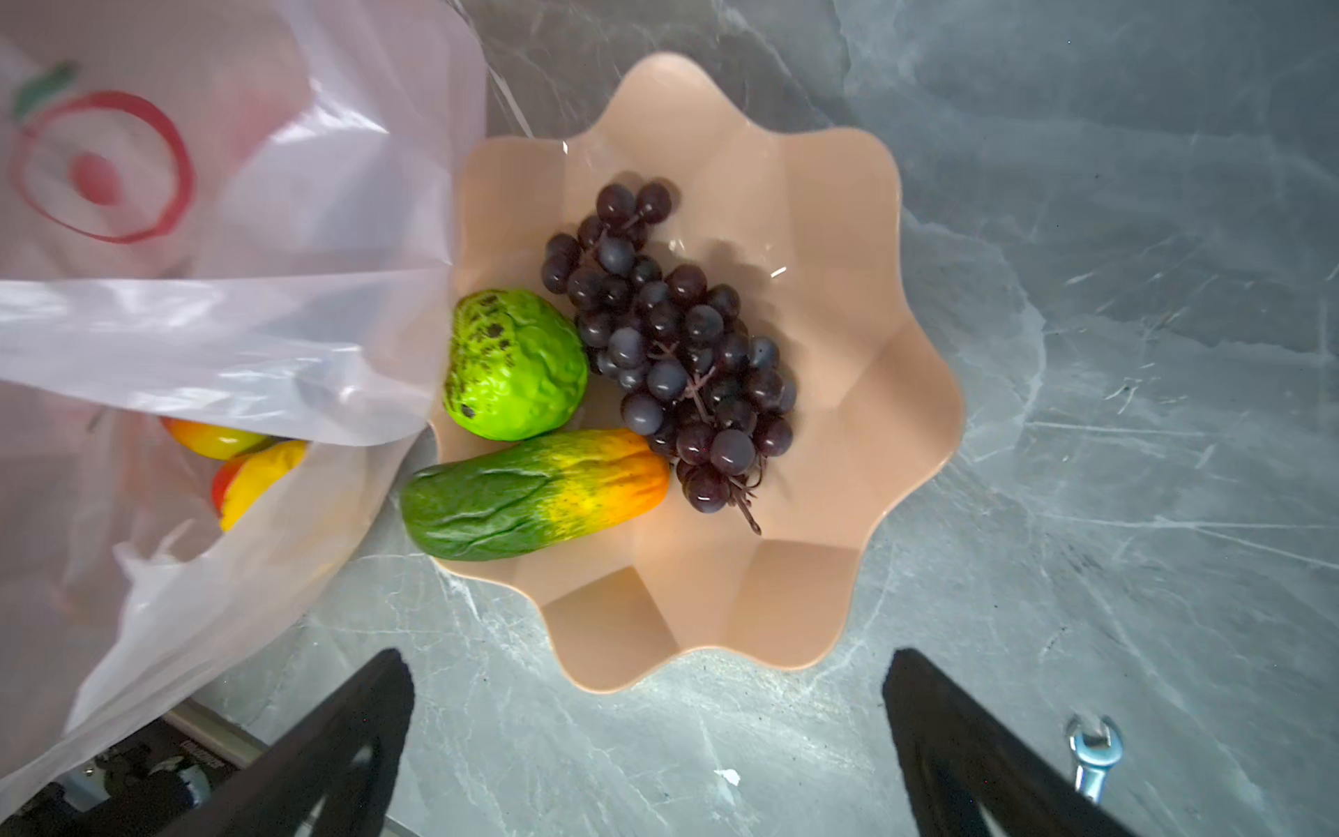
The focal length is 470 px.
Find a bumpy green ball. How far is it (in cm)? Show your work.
Pixel: (515, 367)
Endpoints: (508, 441), (527, 291)
Apparent size = sqrt((527 - 508)^2 + (441 - 291)^2) = 151 px
Physical size ≈ 6.6 cm
Distance = focal length * physical size / apparent size = 470 * 6.6 / 151 = 20.5 cm
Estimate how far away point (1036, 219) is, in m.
0.218
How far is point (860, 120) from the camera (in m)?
0.241
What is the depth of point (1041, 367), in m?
0.217
